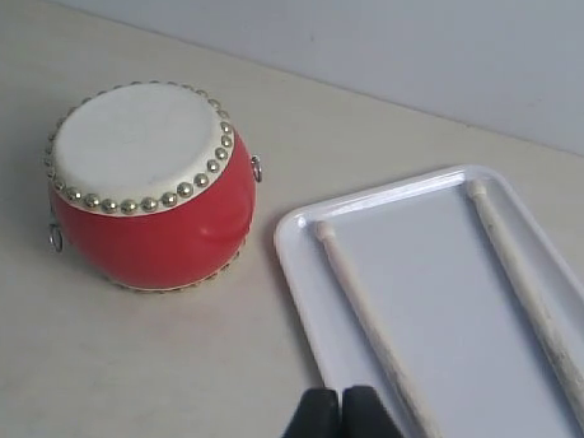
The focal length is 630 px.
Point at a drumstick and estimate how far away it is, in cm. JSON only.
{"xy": [551, 339], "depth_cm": 42.3}
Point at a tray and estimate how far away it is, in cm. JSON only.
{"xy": [412, 237], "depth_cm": 48.6}
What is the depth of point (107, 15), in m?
0.67
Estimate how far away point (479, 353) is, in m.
0.42
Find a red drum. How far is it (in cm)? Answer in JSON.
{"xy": [152, 173], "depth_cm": 38.4}
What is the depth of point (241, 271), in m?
0.47
